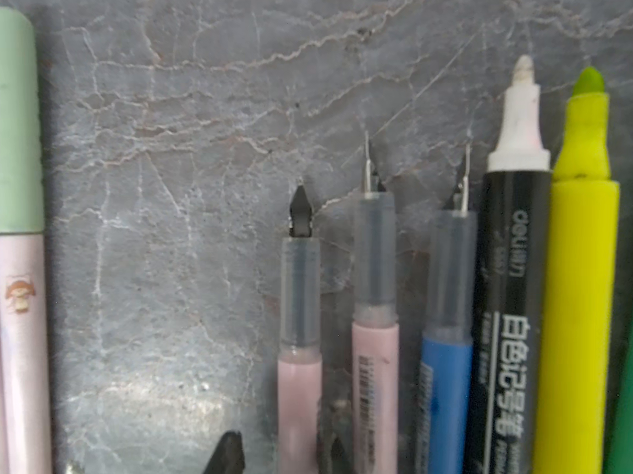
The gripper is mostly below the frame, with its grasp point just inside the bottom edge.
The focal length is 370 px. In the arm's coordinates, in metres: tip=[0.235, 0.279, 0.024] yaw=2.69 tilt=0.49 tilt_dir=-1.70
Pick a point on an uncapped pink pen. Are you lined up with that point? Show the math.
Uncapped pink pen: pixel (297, 324)
Spot straight below the gripper: (274, 445)
Gap right in the image ~ 0.007 m
Gap up in the image ~ 0.030 m
Image right, in the arm's axes = (cos(yaw), sin(yaw)) = (cos(2.69), sin(2.69)) = (-0.900, 0.436)
Image up, in the arm's axes = (-sin(yaw), cos(yaw)) = (-0.436, -0.900)
Move = gap right * image right + gap up * image up = 0.007 * (-0.900, 0.436) + 0.030 * (-0.436, -0.900) = (-0.019, -0.024) m
Goal = tip + move = (0.235, 0.279) + (-0.019, -0.024) = (0.216, 0.255) m
Length of the move = sqrt((-0.019)**2 + (-0.024)**2) = 0.031 m
Lined up (within 0.02 m)? 0.031 >= 0.02, so no
